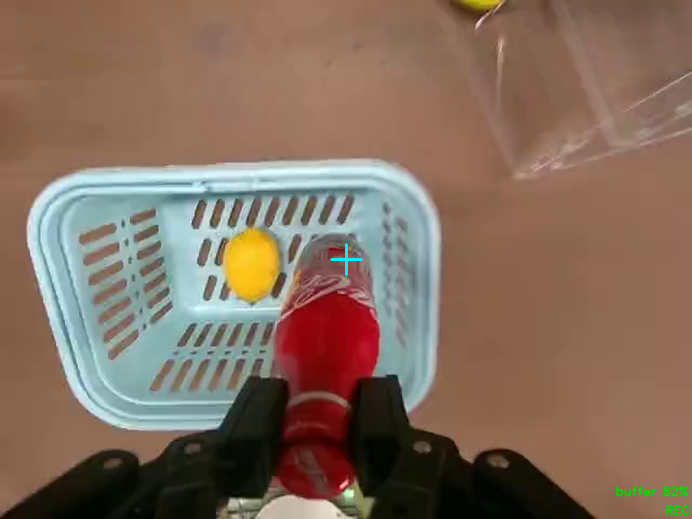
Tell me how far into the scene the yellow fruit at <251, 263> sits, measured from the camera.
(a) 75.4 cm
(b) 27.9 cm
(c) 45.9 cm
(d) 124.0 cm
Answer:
(c)
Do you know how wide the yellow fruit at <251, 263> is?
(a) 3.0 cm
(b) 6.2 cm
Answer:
(b)
